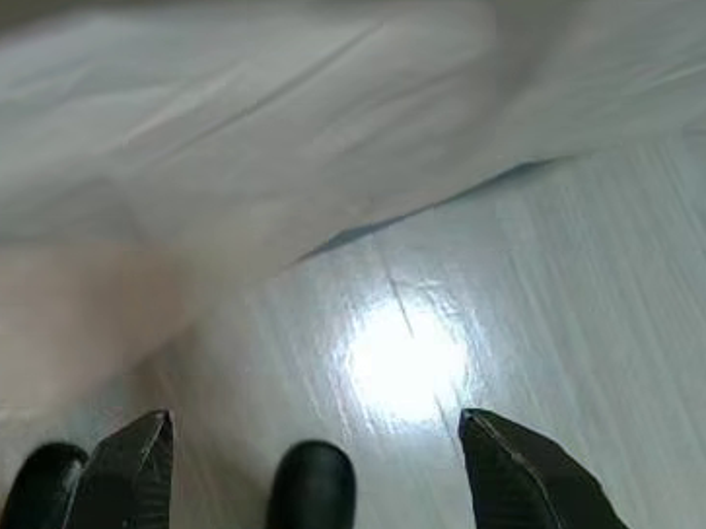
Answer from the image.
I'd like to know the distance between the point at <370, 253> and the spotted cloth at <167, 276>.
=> No spotted cloth in view.
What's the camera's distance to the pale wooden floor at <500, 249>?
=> Approx. 679 mm.
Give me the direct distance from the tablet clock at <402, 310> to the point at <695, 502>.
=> No tablet clock in view.
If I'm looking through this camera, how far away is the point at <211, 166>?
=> Approx. 271 mm.
